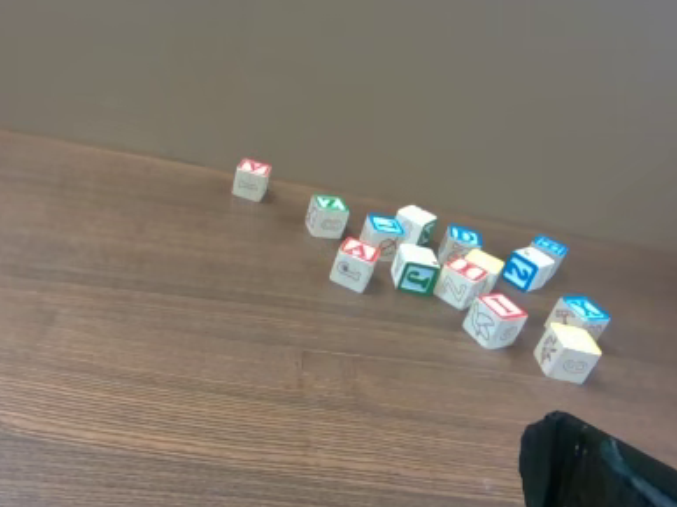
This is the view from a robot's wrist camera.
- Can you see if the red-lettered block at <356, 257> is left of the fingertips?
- Nope
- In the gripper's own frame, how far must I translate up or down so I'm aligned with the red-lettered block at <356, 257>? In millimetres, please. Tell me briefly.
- Move 141 millimetres down.
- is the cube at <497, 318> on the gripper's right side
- Yep
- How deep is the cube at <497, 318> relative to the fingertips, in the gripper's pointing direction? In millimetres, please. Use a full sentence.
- Depth-wise, along the approach, the cube at <497, 318> lies in front of the fingers by 288 millimetres.
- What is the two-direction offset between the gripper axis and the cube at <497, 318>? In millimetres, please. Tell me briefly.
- It's 175 millimetres right and 167 millimetres down.
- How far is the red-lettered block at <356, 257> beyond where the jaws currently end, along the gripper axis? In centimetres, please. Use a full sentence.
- The forward distance from the fingertips along the gripper's axis to the red-lettered block at <356, 257> is 33.7 centimetres.
